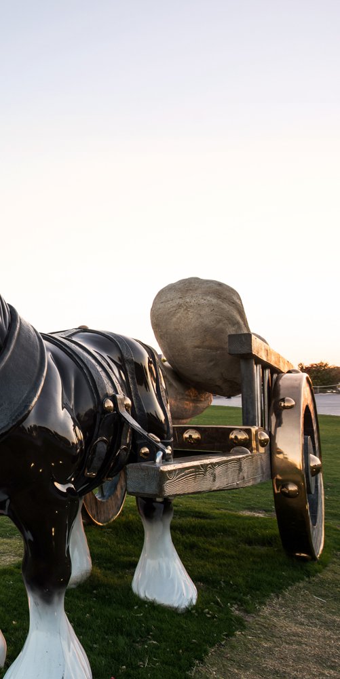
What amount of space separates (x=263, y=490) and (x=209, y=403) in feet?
9.60

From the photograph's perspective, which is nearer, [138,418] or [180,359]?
[138,418]

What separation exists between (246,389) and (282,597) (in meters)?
1.23

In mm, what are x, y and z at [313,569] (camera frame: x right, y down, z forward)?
(955, 1528, 3584)

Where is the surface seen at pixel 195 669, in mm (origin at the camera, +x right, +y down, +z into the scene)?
(106, 1392, 2273)

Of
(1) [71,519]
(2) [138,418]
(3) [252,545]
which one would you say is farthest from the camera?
(3) [252,545]

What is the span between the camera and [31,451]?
1763mm

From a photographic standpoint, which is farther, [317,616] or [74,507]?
[317,616]

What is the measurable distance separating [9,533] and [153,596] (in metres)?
2.10

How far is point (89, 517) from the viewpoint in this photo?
4.29 metres

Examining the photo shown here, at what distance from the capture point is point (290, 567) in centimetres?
361

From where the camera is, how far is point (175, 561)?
9.86 feet

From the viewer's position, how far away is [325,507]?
5.67 meters

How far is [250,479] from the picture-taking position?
9.32ft

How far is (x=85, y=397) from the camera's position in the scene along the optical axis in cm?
205

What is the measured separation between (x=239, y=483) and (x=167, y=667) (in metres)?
0.86

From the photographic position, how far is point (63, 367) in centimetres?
203

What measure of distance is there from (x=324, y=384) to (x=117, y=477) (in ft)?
176

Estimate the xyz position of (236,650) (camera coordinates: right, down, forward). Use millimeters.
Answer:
(305, 1428, 2475)

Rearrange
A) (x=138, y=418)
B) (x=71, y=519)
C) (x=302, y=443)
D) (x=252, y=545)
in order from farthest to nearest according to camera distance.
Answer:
(x=252, y=545)
(x=302, y=443)
(x=138, y=418)
(x=71, y=519)

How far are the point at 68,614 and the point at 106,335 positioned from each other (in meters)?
1.45

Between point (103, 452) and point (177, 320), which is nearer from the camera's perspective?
point (103, 452)

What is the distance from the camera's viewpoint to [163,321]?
3.83 metres
